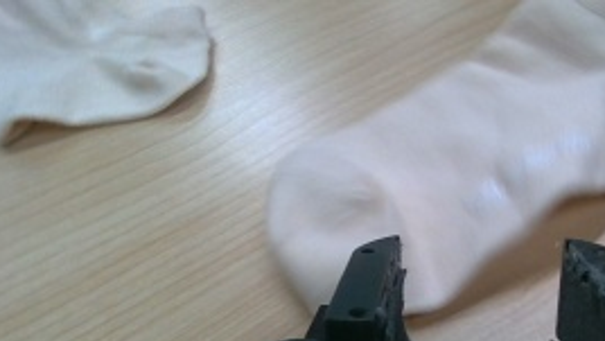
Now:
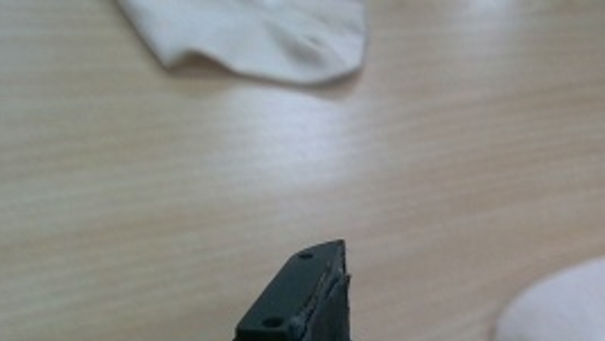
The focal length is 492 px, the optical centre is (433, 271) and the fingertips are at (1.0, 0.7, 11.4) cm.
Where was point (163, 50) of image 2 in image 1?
out of view
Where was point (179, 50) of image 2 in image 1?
[5, 123]
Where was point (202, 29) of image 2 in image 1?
[25, 91]
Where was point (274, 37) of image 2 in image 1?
[107, 73]
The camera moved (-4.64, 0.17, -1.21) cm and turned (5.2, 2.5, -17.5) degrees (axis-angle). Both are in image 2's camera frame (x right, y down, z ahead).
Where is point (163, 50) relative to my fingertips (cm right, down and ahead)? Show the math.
Same point in image 1: out of view, so can't triangulate
Depth ≈ 19.9 cm
Right of the camera ≈ -11.1 cm
Down from the camera ≈ -9.0 cm
From the fingertips = (right, down, depth) − fingertips = (-11.1, -9.0, 19.9) − (1.0, 0.7, 11.4) = (-12.1, -9.7, 8.5) cm
Between the fingers? no
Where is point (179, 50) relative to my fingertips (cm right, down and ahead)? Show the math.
Same point in image 1: (5, 123)
Lens distortion: small
Corrected for the turn = (5, 123) rotated by (-5.2, -2.5, 17.5) degrees = (41, 41)
Parallax in x = 41 − 179 = -138 px
Pixels from centre = 41 − 433 = -392 px
Depth = (focal length × move right − pixels from centre × move ahead) / parallax = (492 × (-4.64) − (-392) × (-1.21)) / (-138) = (-2282.88 − 474.32) / (-138) = -2757.2 / (-138) = 20.0 cm
Right of the camera = (x − centre x) × depth / focal length = (179 − 433) × 20.0 / 492 = -10.3 cm
Down from the camera = (y − centre y) × depth / focal length = (50 − 271) × 20.0 / 492 = -9.0 cm
From the fingertips = (right, down, depth) − fingertips = (-10.3, -9.0, 20.0) − (1.0, 0.7, 11.4) = (-11.3, -9.7, 8.6) cm
Between the fingers? no
